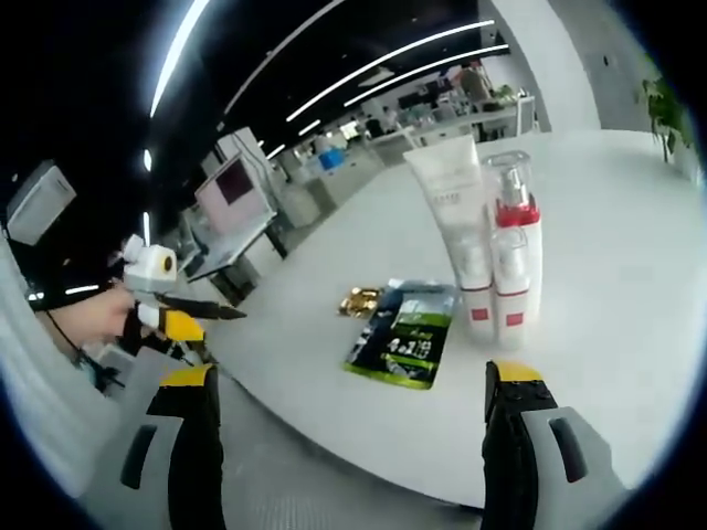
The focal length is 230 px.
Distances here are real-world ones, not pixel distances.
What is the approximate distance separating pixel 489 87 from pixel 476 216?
471.0cm

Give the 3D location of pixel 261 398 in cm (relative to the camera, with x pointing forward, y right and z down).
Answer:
(27.9, -12.8, 19.1)

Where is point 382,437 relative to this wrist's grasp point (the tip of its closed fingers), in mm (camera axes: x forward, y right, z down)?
(44, 18, 104)

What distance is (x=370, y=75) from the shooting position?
343.1 cm

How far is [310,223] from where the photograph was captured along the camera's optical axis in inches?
146.91

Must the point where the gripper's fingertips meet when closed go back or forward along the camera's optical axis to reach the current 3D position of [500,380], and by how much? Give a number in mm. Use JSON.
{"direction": "back", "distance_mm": 56}

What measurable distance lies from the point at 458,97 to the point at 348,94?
7.053ft

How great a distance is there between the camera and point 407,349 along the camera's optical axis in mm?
243

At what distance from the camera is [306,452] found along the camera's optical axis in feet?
0.61

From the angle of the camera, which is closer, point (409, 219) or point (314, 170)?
point (409, 219)

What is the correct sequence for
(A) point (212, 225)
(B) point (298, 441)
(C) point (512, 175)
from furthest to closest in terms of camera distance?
(A) point (212, 225) → (B) point (298, 441) → (C) point (512, 175)

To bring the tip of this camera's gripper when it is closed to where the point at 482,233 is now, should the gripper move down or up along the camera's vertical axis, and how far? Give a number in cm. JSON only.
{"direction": "up", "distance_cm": 8.0}

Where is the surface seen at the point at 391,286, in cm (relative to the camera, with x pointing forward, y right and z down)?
(35.4, 6.3, 3.3)

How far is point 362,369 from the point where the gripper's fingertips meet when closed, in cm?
14.0

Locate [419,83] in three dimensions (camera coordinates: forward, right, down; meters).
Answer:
(3.317, 1.307, -3.462)

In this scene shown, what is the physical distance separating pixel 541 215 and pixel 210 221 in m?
1.04

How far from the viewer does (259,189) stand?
67.6 cm

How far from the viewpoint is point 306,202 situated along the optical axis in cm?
367.3

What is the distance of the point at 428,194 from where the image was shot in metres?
0.18

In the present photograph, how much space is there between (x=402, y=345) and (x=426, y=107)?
4752 mm

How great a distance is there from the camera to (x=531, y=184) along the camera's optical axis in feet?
1.26

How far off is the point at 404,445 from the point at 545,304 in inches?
8.02

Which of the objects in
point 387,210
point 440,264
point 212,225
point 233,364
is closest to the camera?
point 440,264

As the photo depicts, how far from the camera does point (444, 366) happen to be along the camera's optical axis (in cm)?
20.6

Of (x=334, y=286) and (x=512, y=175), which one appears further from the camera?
(x=334, y=286)

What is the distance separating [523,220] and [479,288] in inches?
2.48
